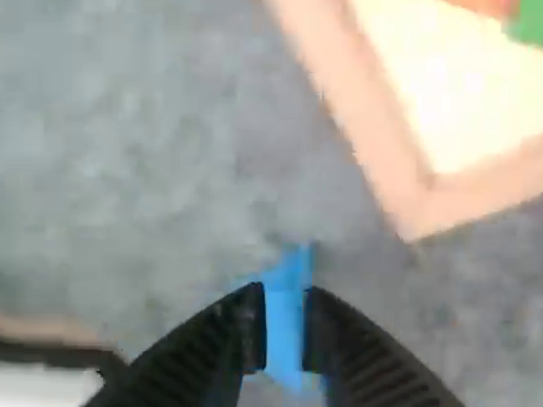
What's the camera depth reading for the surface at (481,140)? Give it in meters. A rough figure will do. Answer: approximately 0.12m
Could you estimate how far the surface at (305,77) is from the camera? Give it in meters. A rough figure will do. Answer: approximately 0.12m
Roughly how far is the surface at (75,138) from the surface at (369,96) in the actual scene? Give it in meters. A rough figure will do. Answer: approximately 0.07m
